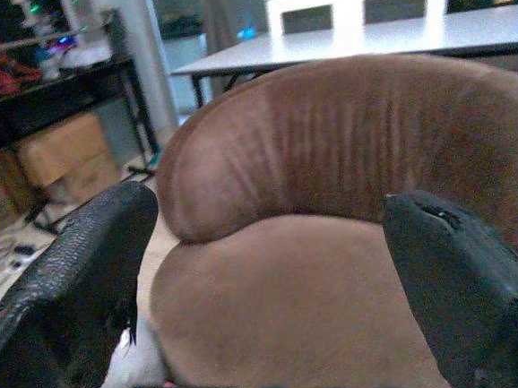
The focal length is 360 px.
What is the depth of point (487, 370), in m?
0.061
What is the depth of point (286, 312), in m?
0.640
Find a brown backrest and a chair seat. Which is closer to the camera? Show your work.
Brown backrest: at (324, 136), depth ≈ 86.9 cm
Chair seat: at (293, 302), depth ≈ 65.7 cm
Depths: 65.7 < 86.9
Closer to the camera: chair seat
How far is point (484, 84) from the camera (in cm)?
68.5
